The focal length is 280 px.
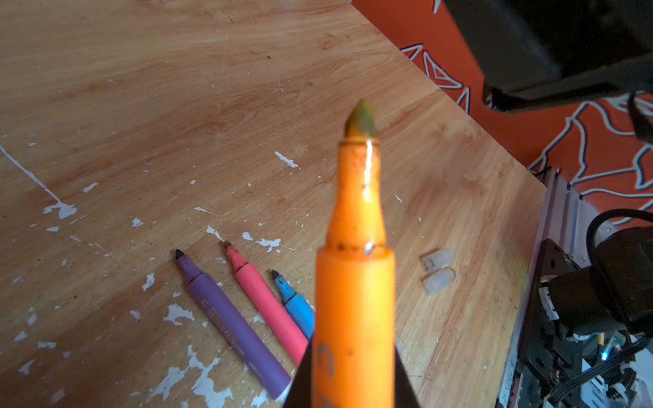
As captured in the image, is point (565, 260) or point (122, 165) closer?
point (122, 165)

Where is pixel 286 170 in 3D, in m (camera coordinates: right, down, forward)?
(-0.041, -0.034, 0.292)

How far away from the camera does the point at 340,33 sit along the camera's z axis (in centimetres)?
46.9

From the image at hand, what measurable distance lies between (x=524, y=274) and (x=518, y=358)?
0.343 feet

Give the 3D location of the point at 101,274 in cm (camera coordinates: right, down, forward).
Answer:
(-15.0, 4.3, 20.0)

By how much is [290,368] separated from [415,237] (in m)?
0.178

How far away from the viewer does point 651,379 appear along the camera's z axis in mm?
337

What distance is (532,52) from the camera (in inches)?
2.51

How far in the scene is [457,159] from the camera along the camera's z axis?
0.415 metres

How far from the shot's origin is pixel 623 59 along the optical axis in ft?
0.184

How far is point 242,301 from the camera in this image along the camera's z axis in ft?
0.726

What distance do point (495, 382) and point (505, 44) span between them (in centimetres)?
29.9

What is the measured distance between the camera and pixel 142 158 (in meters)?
0.246

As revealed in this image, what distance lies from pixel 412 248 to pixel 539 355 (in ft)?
0.543

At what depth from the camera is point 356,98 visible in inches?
15.51

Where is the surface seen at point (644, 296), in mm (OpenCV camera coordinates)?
(280, 76, 231)

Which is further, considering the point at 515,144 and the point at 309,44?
the point at 515,144

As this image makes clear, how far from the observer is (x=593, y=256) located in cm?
28.1

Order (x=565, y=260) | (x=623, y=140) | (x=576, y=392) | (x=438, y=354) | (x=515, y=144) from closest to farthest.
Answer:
(x=438, y=354)
(x=576, y=392)
(x=565, y=260)
(x=623, y=140)
(x=515, y=144)

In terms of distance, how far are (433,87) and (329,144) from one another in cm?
28.9

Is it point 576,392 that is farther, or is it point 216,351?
point 576,392

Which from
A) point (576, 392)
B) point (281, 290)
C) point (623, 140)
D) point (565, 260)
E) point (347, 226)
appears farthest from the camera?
point (623, 140)

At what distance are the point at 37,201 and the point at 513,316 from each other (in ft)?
1.447
